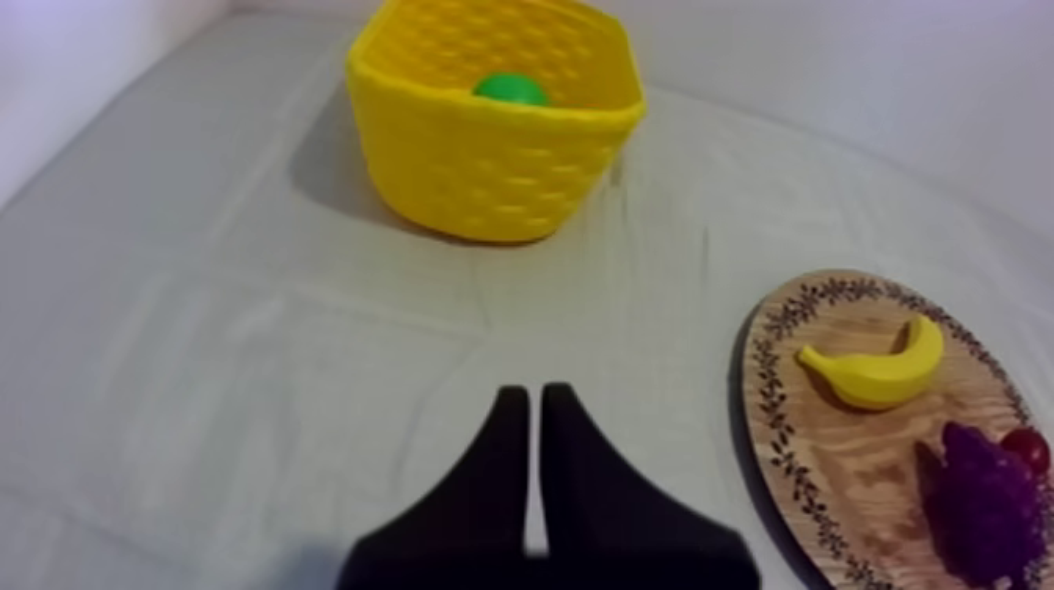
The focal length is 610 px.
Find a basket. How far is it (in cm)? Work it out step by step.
Position in the image: (485, 156)
Edges: (356, 122), (637, 122)
Size in pixels = 637 - 356 = 281 px
True size ≈ 17.8 cm
Depth = focal length * true size / size in pixels = 610 * 17.8 / 281 = 38.6 cm
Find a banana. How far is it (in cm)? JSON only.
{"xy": [879, 369], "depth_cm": 36.4}
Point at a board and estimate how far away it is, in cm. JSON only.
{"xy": [775, 410], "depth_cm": 35.7}
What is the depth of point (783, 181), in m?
0.592
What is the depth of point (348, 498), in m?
0.281
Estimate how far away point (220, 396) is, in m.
0.305
